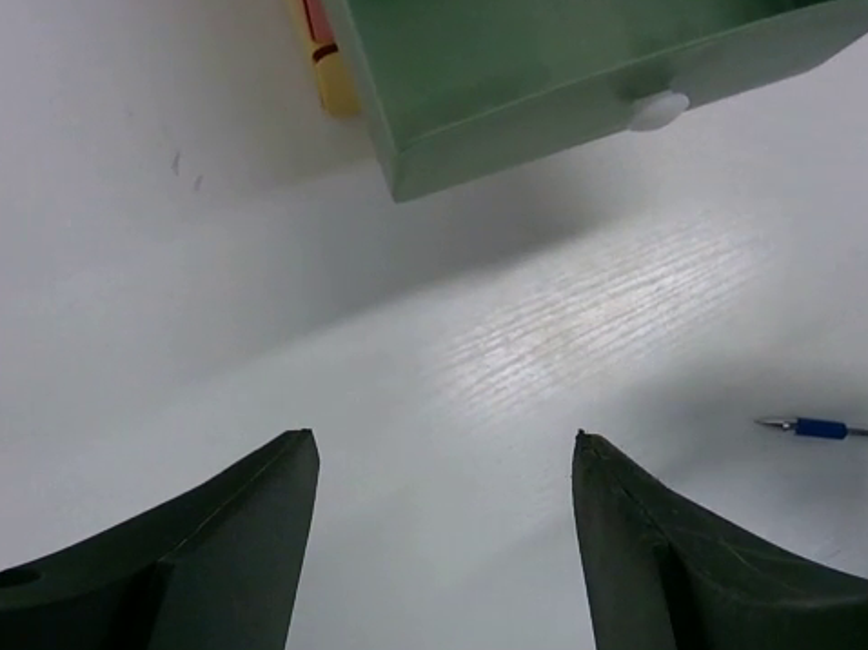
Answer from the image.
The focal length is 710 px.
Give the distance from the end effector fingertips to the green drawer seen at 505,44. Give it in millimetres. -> approximately 184 millimetres
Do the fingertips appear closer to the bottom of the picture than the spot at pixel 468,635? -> no
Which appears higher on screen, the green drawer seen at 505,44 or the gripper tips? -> the green drawer seen at 505,44
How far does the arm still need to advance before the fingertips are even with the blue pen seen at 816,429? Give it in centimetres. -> approximately 15.3 centimetres
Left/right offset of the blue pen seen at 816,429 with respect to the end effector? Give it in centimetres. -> right: 21.2 centimetres
